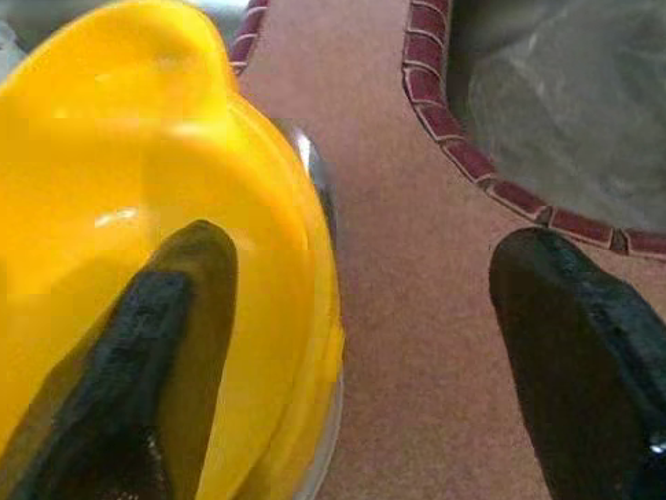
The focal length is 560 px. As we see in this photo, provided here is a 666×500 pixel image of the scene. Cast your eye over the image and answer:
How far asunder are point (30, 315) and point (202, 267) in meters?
0.08

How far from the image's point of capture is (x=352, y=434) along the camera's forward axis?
14.2cm

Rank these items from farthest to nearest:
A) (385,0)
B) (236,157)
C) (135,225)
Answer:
(385,0) > (135,225) > (236,157)

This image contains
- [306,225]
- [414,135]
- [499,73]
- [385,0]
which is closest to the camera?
[306,225]

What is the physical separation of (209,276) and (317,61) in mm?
156

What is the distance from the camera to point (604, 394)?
0.219ft

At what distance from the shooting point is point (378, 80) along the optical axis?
209 millimetres

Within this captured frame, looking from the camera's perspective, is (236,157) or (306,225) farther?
(236,157)

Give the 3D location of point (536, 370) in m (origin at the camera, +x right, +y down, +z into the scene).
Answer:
(0.031, 0.018, 0.085)

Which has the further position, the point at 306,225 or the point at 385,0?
the point at 385,0

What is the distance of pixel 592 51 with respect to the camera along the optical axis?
1.093 feet

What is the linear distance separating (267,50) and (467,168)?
0.10 metres

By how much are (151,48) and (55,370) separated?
89 mm

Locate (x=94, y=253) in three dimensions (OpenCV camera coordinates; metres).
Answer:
(-0.063, 0.001, 0.143)

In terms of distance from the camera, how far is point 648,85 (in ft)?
1.15

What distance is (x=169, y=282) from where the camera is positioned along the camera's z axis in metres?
0.07

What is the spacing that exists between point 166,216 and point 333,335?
77mm

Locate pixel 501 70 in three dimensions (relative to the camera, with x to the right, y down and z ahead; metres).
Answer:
(0.098, -0.104, 0.318)

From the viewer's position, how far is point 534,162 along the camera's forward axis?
1.107 ft

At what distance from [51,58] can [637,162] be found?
338mm

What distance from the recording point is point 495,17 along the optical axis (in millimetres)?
405

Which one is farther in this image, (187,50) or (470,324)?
(470,324)

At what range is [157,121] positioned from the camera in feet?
0.44
